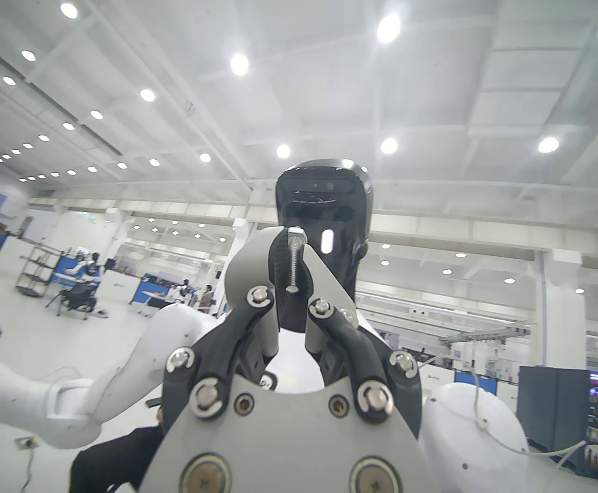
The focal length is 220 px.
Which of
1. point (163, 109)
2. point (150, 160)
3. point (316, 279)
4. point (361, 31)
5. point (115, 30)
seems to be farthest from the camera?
point (150, 160)

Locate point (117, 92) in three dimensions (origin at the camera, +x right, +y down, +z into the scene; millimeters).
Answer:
(-3501, -3164, 4215)

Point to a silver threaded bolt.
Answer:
(293, 267)

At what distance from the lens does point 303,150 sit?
15.271 feet

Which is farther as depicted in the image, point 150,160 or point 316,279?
point 150,160

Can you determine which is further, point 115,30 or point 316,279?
point 115,30

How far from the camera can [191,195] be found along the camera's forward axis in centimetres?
706.7

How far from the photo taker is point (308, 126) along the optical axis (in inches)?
165.33

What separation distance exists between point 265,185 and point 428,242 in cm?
441.9

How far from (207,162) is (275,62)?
3.009m

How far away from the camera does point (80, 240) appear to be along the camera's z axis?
6.165 meters

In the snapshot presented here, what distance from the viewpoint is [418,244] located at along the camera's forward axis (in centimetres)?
566.8

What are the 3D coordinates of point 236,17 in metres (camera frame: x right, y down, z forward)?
(-0.766, -3.232, 2.897)

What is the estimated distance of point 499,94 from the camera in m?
3.077

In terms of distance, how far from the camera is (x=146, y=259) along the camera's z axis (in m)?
6.771

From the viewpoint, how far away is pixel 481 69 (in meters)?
2.901

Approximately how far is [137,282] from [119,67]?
204.13 inches

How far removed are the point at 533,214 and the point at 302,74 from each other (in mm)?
5754
